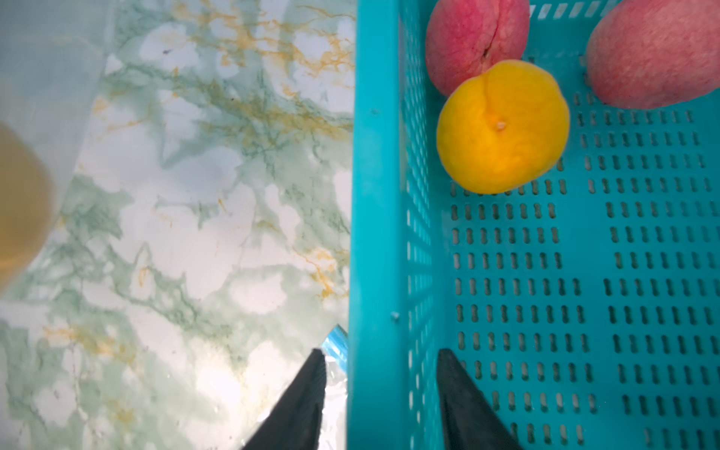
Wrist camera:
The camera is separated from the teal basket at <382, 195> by 7.8 cm.
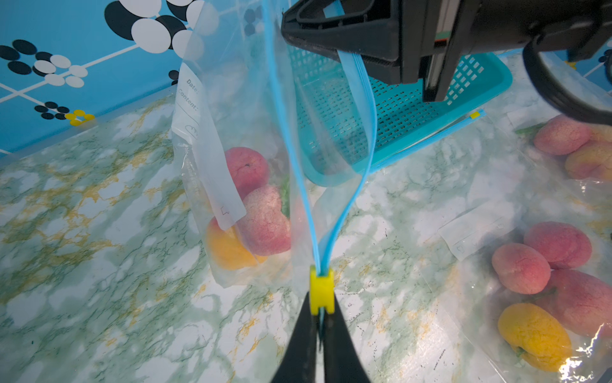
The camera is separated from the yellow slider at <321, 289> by 8.0 cm.
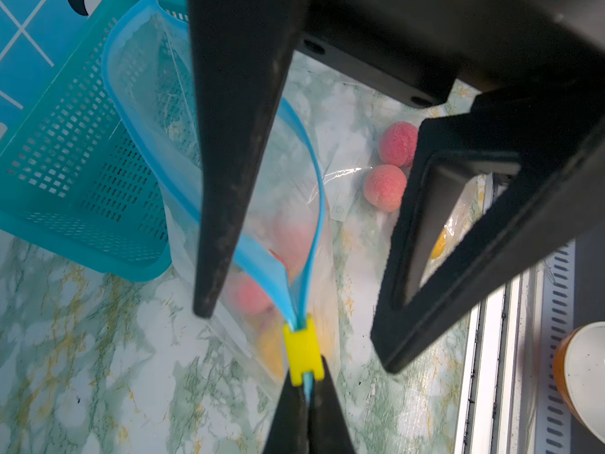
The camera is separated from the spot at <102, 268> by 32.9 cm.
